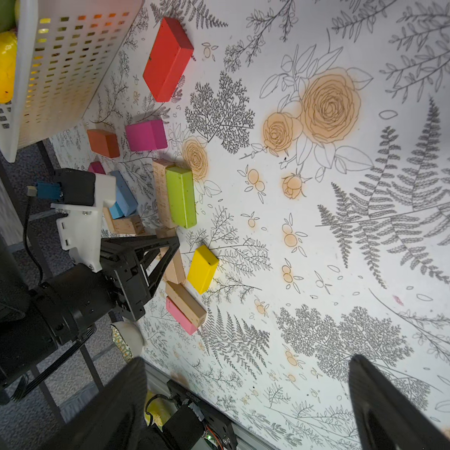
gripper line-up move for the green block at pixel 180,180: 7.1 centimeters left / 0.9 centimeters up
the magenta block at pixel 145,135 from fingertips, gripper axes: 11.4 centimeters left / 4.8 centimeters up / 23.1 centimeters forward
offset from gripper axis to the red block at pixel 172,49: 6.4 centimeters left / 11.8 centimeters up
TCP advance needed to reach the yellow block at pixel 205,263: 17.8 centimeters
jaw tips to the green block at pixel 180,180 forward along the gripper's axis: 19.7 centimeters
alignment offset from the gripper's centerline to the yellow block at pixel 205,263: 4.7 centimeters left / 7.6 centimeters down
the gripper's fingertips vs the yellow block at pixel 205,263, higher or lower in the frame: lower
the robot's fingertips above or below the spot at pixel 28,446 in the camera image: above
